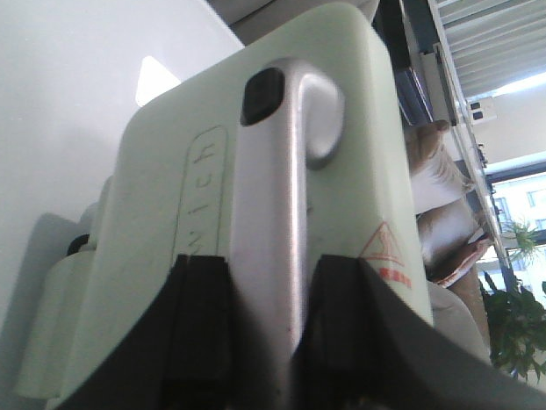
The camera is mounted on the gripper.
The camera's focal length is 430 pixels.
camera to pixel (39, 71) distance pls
About 31.9cm
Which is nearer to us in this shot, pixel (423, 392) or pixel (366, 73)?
Pixel (423, 392)
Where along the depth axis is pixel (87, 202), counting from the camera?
About 33.3cm
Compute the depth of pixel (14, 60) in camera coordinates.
About 30.3cm
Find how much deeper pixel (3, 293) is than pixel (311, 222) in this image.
About 13.0cm
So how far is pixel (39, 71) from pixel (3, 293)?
About 16.2cm
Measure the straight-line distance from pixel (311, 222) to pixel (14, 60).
About 27.9cm
